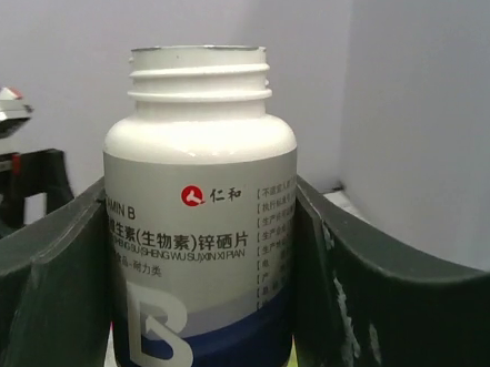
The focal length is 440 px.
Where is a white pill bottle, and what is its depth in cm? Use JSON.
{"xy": [201, 164], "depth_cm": 9.2}
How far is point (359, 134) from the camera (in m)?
0.997
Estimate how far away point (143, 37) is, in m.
0.842
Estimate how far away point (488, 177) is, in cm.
65.1
